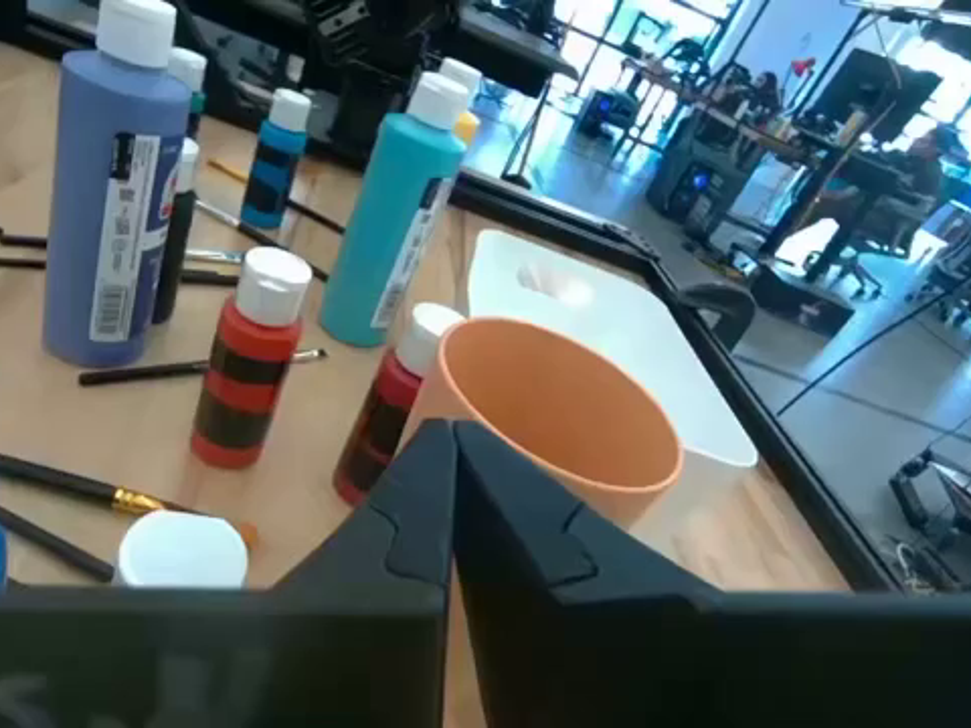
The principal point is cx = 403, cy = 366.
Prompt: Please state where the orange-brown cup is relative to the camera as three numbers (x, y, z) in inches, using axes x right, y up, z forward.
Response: [1.6, -0.2, 8.5]

